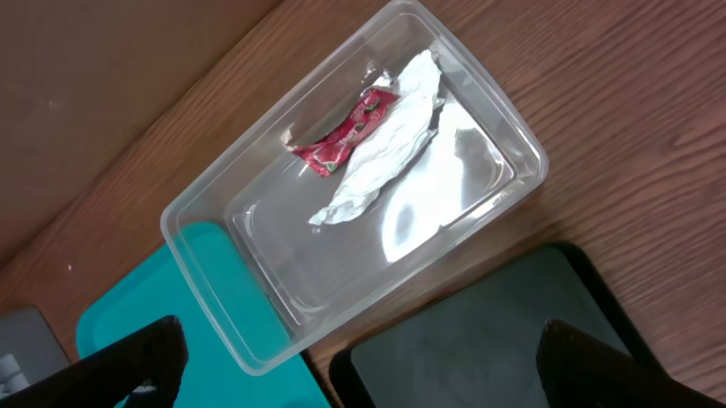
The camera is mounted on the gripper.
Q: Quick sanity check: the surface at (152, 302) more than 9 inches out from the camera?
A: yes
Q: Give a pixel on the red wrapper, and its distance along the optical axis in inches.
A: (339, 135), 15.0 inches
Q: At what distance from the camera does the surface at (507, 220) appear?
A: 14.5 inches
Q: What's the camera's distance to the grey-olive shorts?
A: I can't tell, because I don't see any grey-olive shorts.
